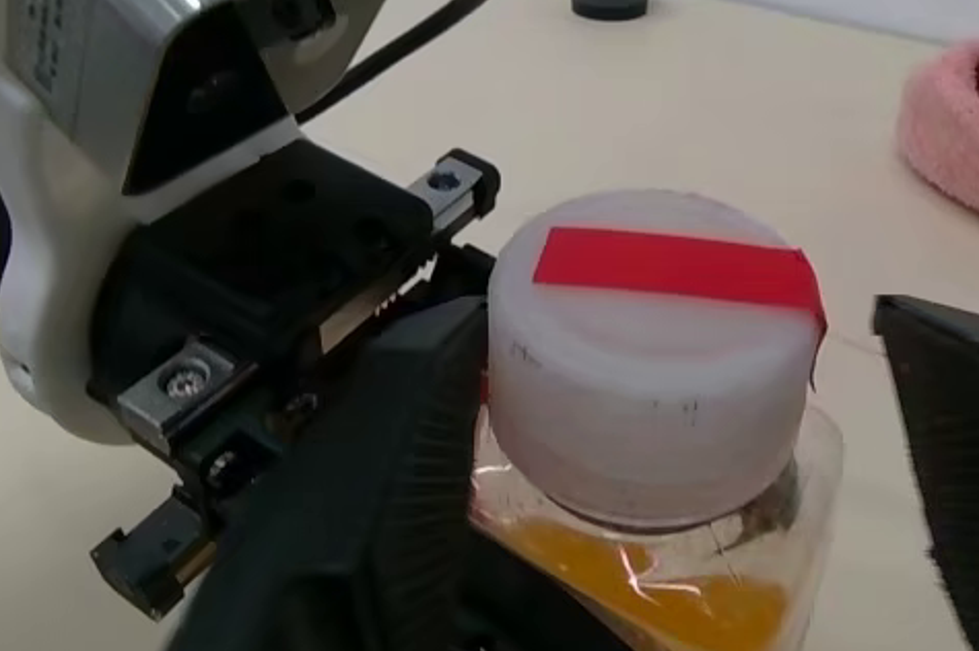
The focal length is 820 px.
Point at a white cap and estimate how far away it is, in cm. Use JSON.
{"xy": [650, 408], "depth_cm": 8.6}
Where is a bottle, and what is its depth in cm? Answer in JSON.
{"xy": [660, 466], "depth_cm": 9.0}
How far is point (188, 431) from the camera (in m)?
0.11
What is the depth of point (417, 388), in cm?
7.5
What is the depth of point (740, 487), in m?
0.09
